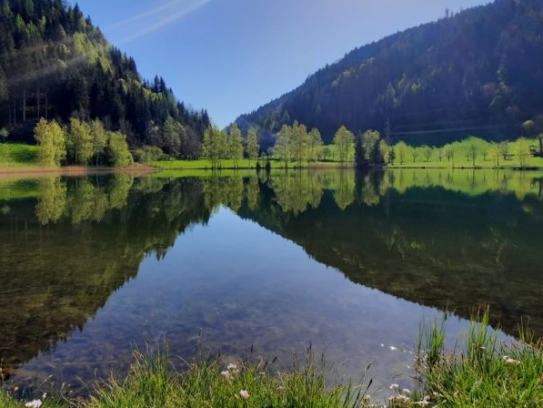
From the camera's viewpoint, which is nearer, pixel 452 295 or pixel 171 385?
pixel 171 385

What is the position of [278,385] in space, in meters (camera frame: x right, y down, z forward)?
(0.06, 3.06, 6.76)

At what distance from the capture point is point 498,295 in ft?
49.6

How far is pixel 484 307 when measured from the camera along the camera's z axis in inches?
543

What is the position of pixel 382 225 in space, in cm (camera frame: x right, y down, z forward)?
(813, 142, 2969)

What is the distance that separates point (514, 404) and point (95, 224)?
27.0 metres

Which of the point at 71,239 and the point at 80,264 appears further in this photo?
the point at 71,239

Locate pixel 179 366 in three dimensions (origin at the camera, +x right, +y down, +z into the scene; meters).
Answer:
(-2.25, 3.81, 9.04)

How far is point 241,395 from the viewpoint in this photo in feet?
18.1

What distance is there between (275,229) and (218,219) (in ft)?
23.4

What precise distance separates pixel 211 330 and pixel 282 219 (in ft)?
72.9

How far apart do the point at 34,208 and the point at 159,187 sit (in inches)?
1233

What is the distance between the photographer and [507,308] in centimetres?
1394

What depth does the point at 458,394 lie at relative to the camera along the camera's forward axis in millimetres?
5782

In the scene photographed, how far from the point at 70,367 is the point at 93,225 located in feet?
65.2

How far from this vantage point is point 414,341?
441 inches

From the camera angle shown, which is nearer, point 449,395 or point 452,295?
point 449,395

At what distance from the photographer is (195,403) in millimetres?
5518

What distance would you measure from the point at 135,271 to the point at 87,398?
9290 millimetres

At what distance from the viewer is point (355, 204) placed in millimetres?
42910

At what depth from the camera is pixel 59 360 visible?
9.03 meters

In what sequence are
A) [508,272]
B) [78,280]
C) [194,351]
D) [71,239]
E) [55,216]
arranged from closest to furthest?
[194,351]
[78,280]
[508,272]
[71,239]
[55,216]

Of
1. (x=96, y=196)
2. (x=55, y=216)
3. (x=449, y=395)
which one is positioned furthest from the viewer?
(x=96, y=196)
